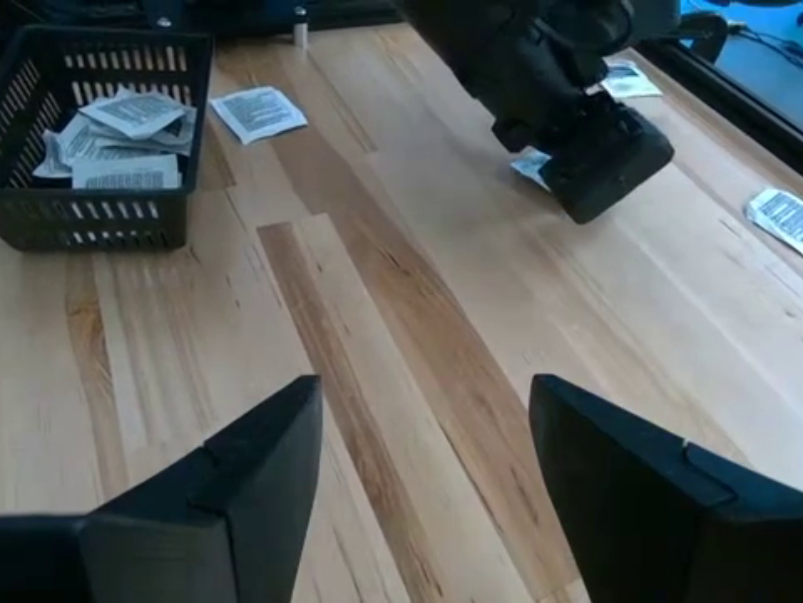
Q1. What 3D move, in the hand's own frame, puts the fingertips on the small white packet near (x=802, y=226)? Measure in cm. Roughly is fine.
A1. right: 28, down: 3, forward: 27

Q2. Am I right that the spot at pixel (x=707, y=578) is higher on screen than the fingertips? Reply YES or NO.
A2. NO.

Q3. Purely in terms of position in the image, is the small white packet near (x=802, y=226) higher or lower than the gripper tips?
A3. Higher.

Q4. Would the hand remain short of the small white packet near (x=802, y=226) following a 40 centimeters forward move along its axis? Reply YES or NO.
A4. NO.

